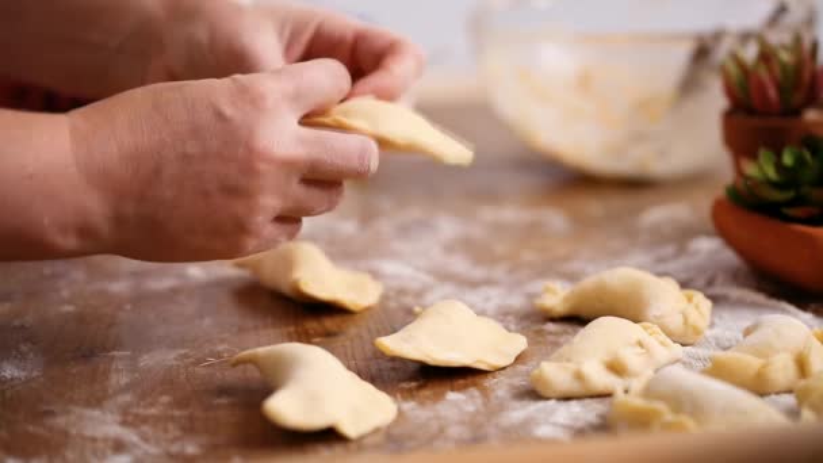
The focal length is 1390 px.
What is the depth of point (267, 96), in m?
0.644
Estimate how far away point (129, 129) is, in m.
0.631
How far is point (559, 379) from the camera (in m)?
0.629
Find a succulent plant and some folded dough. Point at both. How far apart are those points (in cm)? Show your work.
Succulent plant: pixel (773, 77), depth ~ 89.2 cm
Folded dough: pixel (689, 405), depth ~ 58.7 cm
Offset in the image plane ~ 20.7 cm
Depth offset = 89.2 - 58.7 = 30.5 cm
Total distance = sqrt(offset in the image plane**2 + depth offset**2) = sqrt(20.7**2 + 30.5**2) = 36.9 cm
